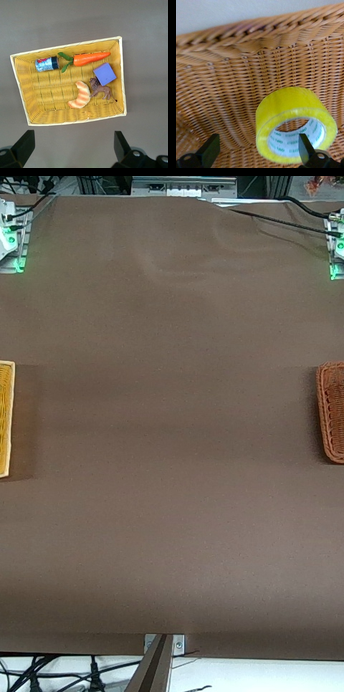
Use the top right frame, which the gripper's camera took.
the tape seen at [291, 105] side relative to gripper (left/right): right
